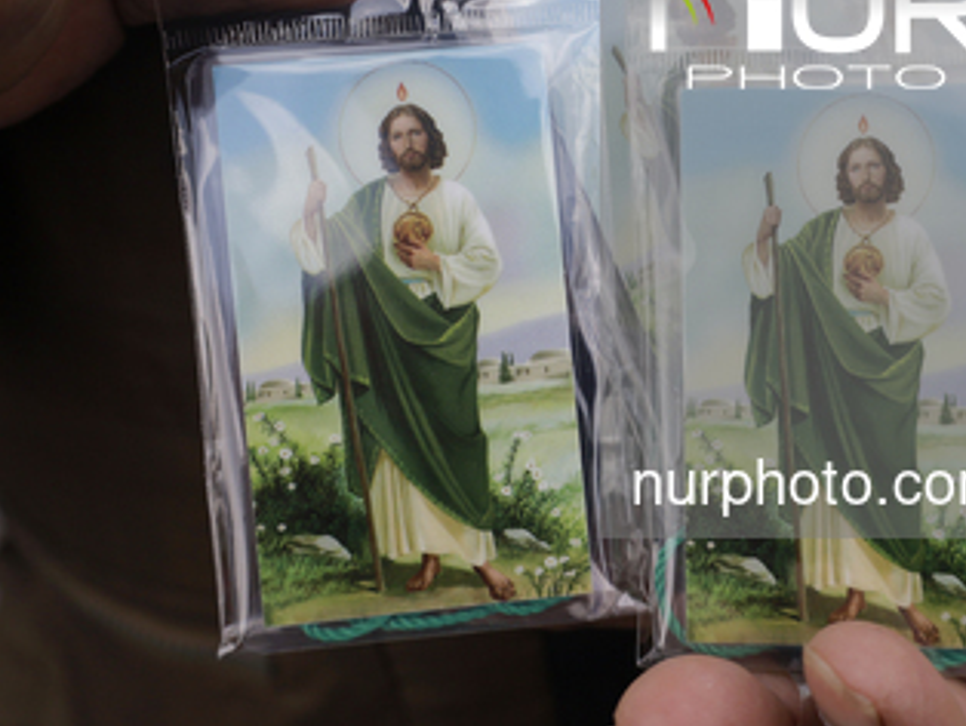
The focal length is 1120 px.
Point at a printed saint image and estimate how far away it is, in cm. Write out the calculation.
Pixel: (404, 336)
Endpoints: (373, 59), (429, 607)
Size in the image = √((429 − 373)² + (607 − 59)²) = 551 px
Physical size ≈ 8.0 cm
Distance from the camera = focal length × physical size / size in the image = 1120 × 8.0 / 551 = 16.3 cm
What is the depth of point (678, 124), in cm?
16.6
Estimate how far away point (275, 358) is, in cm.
16.3
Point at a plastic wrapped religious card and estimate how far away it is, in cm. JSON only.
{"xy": [844, 275], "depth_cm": 16.4}
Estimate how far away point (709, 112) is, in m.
0.17
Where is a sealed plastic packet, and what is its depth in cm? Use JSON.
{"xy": [715, 392], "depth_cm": 16.3}
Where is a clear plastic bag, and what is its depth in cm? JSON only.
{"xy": [339, 278], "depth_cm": 16.3}
